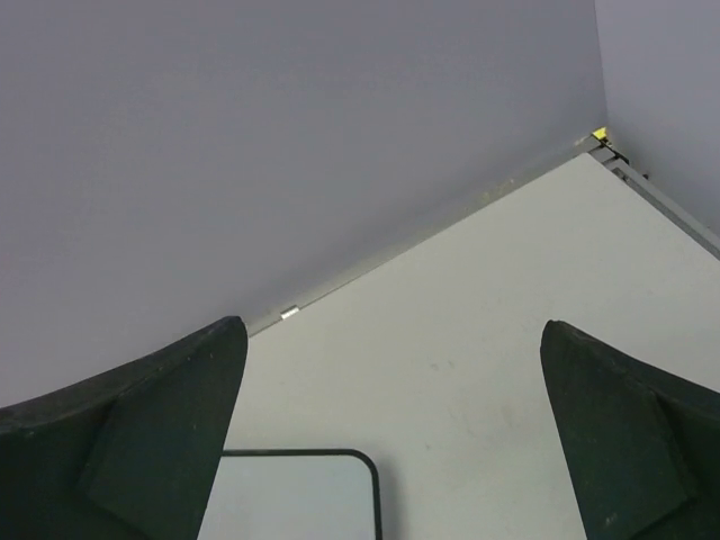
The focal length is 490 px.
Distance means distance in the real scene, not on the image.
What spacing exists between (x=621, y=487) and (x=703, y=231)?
0.463m

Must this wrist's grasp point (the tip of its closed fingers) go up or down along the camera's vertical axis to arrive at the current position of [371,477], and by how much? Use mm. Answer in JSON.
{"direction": "down", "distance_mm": 153}

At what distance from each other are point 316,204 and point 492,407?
301mm

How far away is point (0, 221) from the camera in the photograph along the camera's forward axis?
19.89 inches

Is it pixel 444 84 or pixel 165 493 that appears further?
pixel 444 84

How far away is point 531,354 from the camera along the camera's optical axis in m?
0.440

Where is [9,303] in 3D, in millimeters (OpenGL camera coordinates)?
(-386, -37, -570)

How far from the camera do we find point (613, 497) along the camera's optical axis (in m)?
0.095

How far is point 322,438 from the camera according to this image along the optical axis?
48.7cm

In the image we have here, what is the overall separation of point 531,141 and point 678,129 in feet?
0.546

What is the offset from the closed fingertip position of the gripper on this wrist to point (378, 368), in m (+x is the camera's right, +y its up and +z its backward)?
(0.010, -0.085, -0.362)

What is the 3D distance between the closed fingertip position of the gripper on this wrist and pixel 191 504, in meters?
0.069

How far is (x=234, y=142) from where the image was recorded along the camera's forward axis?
50.5 cm

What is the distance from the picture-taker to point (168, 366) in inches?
4.10

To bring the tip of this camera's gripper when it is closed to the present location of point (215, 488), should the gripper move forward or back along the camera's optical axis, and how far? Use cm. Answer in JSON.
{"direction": "forward", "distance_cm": 23.3}

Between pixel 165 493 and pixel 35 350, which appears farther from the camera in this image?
pixel 35 350

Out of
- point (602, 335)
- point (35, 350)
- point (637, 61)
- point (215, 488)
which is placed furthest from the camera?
point (35, 350)

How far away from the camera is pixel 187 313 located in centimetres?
64.2

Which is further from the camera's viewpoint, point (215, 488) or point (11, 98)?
point (11, 98)

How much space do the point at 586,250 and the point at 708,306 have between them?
0.407 feet

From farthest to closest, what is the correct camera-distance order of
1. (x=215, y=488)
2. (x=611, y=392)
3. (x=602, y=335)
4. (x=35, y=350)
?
1. (x=35, y=350)
2. (x=602, y=335)
3. (x=215, y=488)
4. (x=611, y=392)

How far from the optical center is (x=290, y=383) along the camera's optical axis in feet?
1.814

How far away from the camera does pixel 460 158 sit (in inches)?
22.83

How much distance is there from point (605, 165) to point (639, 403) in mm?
549

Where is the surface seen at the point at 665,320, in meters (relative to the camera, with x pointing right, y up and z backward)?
(0.267, -0.044, -0.402)

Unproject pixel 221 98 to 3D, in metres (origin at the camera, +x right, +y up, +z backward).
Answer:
(-0.130, 0.163, -0.474)

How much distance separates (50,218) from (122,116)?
138 millimetres
